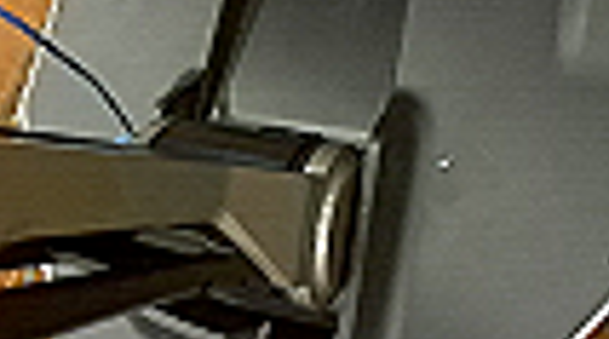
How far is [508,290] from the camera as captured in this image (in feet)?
1.236

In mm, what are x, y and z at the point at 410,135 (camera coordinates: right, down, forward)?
(86, -28, 414)

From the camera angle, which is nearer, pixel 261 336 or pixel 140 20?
pixel 261 336

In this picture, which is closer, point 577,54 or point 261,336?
point 261,336

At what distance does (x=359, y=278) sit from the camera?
40.7 centimetres

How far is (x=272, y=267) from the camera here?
1.126 feet

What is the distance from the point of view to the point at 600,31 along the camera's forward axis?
1.240 ft

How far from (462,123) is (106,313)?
28.6cm

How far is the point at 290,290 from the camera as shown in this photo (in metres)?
0.371

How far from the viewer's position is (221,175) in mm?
292

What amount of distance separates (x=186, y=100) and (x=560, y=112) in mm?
333

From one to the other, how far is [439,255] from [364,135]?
0.125m

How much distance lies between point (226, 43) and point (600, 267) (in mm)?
386

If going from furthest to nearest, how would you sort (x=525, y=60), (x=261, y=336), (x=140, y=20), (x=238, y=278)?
(x=140, y=20) → (x=525, y=60) → (x=238, y=278) → (x=261, y=336)

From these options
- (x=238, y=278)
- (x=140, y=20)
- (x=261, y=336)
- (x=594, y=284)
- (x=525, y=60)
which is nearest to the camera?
(x=261, y=336)

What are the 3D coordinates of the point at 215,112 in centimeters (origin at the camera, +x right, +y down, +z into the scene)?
(-8.6, -5.7, 51.6)

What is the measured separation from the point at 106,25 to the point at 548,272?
0.493m

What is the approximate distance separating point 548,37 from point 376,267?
0.228 m

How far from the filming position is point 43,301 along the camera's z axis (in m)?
0.216

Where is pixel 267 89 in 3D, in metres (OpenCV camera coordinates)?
(-0.036, -0.079, 0.508)

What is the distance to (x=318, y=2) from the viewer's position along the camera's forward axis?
50.9cm

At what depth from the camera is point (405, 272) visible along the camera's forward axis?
1.316 feet

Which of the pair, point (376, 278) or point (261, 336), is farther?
point (376, 278)
